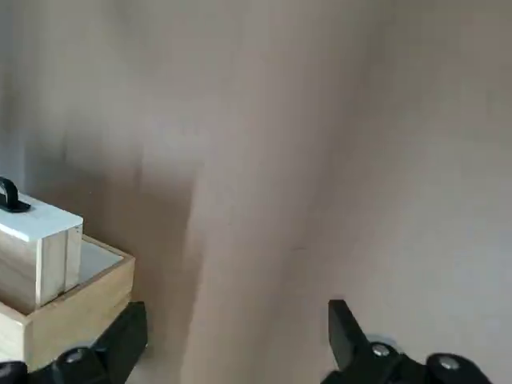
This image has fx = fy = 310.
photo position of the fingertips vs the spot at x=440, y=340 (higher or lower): higher
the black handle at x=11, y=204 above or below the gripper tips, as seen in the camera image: above
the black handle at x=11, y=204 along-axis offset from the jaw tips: 0.266 meters
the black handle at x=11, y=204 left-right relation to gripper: left
